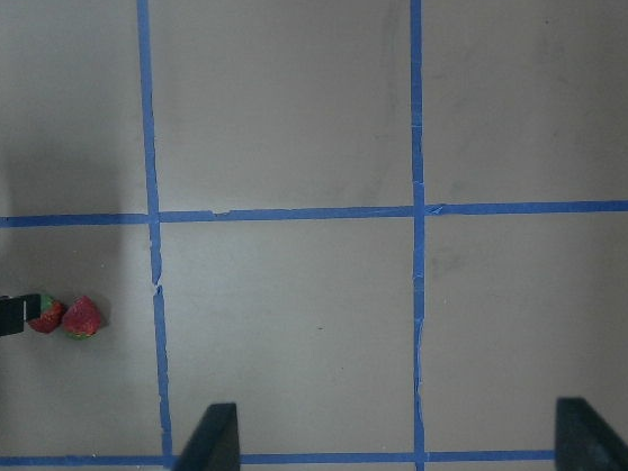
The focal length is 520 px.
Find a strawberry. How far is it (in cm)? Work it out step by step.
Pixel: (48, 322)
Endpoints: (39, 331), (55, 300)
Span in the image = √((55 − 39)² + (331 − 300)²) = 35 px
Physical span ≈ 3.0 cm
Depth = focal length × physical span ÷ span in the image = 520 × 3.0 ÷ 35 = 44.6 cm
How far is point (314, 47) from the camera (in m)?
0.463
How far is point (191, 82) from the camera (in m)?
0.468
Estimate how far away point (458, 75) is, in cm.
46.5
